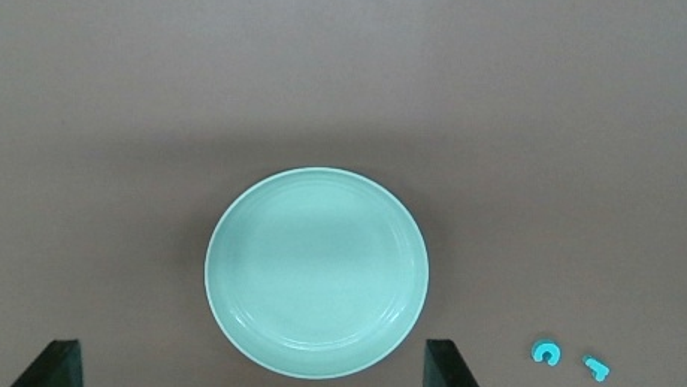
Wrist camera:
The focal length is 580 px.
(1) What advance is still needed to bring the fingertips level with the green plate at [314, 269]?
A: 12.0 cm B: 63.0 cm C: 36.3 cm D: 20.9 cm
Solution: C
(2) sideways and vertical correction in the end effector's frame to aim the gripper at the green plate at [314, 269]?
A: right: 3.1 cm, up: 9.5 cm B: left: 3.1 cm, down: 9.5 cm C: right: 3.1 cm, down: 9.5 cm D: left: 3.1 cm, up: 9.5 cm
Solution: C
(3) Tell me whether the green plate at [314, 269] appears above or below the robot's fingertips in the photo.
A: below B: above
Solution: B
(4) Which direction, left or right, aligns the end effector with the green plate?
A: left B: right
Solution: B
